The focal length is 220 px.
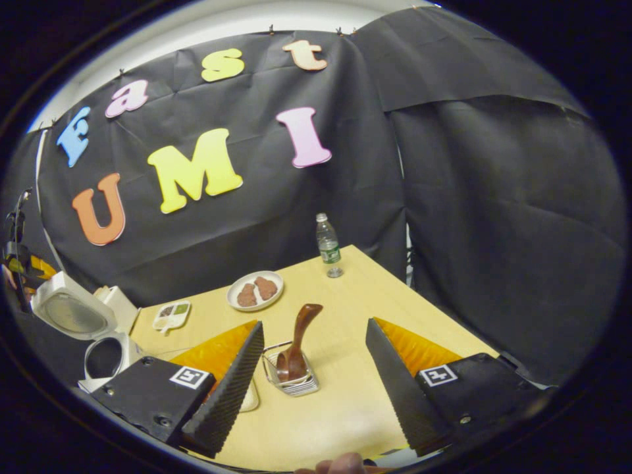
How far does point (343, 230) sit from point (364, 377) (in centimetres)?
72.9

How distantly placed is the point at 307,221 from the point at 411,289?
532mm

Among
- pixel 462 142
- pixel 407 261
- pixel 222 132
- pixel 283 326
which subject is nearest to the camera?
pixel 283 326

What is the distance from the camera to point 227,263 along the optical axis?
81.8cm

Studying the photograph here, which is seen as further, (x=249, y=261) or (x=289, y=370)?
(x=249, y=261)

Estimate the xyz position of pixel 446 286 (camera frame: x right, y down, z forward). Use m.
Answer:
(0.661, 0.279, 0.892)

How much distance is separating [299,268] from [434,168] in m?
0.736

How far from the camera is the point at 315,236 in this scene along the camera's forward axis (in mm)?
916

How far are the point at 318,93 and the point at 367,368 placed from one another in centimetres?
110.6

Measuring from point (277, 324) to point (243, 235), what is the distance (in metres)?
0.453

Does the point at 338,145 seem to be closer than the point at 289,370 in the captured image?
No

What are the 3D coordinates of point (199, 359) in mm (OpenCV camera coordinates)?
(-59, 71, 79)

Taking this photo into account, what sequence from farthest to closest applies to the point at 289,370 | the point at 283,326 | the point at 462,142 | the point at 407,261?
the point at 407,261, the point at 462,142, the point at 283,326, the point at 289,370

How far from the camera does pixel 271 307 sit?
57.9 cm

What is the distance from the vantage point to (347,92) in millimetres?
783

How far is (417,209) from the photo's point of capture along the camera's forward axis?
0.942 meters

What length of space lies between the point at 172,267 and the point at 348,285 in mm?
712

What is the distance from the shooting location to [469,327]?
76.8cm

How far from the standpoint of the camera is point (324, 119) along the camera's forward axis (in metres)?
0.782

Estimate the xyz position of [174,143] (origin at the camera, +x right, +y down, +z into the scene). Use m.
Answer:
(-0.579, -0.440, 0.641)

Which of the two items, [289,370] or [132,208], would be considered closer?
[289,370]

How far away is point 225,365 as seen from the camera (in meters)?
0.079

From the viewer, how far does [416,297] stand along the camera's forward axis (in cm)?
47.7
